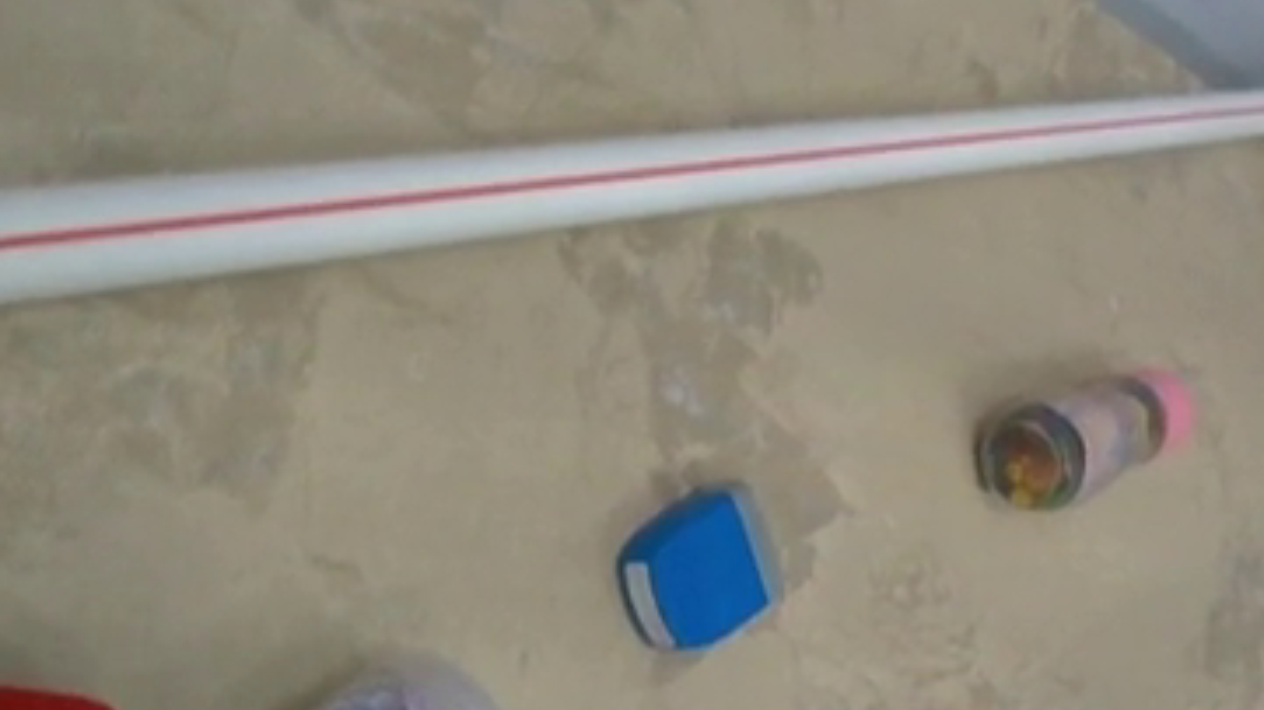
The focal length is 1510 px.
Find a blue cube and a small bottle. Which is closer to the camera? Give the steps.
Blue cube: pixel (695, 568), depth ≈ 48.5 cm
Small bottle: pixel (1080, 435), depth ≈ 61.4 cm
Depths: 48.5 < 61.4
Closer: blue cube
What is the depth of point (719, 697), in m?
0.516
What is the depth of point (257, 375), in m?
0.394
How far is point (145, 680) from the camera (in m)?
0.368
